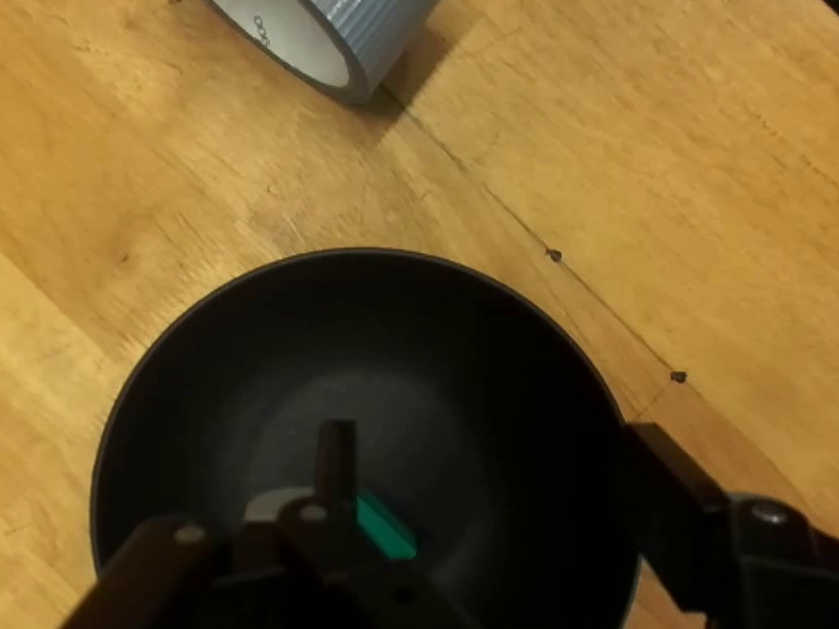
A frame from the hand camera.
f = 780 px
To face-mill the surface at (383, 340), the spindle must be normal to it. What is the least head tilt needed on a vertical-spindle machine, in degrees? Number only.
43

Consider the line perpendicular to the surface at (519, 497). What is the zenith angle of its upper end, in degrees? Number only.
44

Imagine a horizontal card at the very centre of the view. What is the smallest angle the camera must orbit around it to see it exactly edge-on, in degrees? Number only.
85

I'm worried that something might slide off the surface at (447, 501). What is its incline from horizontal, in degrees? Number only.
3

